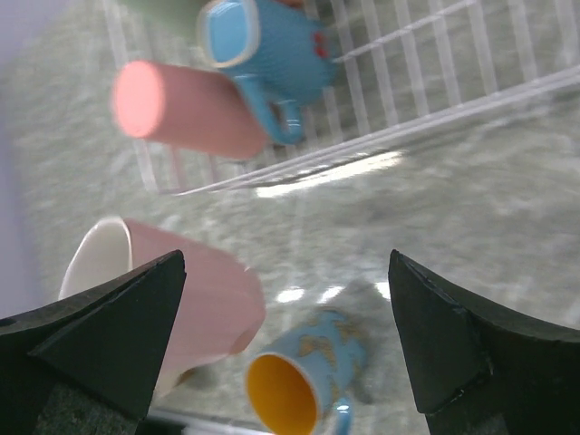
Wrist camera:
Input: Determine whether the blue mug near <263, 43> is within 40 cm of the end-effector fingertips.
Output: yes
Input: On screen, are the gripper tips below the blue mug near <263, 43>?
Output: yes
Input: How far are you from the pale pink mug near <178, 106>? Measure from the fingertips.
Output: approximately 185 mm
